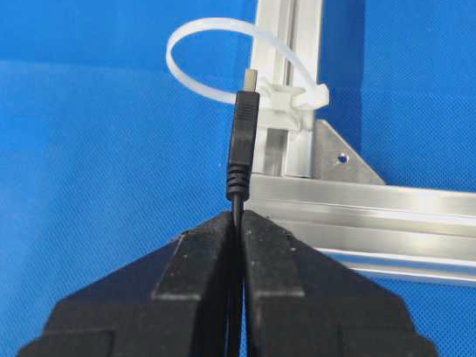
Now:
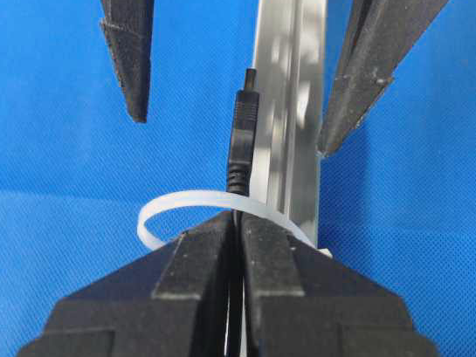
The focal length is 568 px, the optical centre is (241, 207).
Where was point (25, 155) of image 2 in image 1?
[70, 36]
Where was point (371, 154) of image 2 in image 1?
[369, 32]
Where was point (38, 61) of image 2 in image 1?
out of view
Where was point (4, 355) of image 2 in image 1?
[57, 189]
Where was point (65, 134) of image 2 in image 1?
[103, 19]
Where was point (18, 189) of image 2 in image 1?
[64, 63]
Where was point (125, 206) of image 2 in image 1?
[155, 75]
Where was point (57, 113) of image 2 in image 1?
[95, 2]
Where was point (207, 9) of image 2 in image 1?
out of view
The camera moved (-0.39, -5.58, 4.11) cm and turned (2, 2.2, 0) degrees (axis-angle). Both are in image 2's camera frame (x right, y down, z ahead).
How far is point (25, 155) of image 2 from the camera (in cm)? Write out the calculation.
Same point in image 1: (70, 36)
Lens distortion: small
With the camera's turn undone = (70, 36) rotated by (-2, -2.2, 0) degrees = (48, 55)
Shift in y = 55 − 155 = -100 px
Pixels from centre = 55 − 207 = -152 px
Depth = (focal length × move down − pixels from centre × move ahead) / shift = (568 × (-5.58) − (-152) × 4.11) / (-100) = (-3169.44 − (-624.72)) / (-100) = -2544.72 / (-100) = 25.4 cm
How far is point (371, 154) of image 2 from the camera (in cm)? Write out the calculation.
Same point in image 1: (369, 32)
Lens distortion: small
With the camera's turn undone = (369, 32) rotated by (-2, -2.2, 0) degrees = (345, 55)
Shift in y = 55 − 154 = -99 px
Pixels from centre = 55 − 207 = -152 px
Depth = (focal length × move down − pixels from centre × move ahead) / shift = (568 × (-5.58) − (-152) × 4.11) / (-99) = (-3169.44 − (-624.72)) / (-99) = -2544.72 / (-99) = 25.7 cm
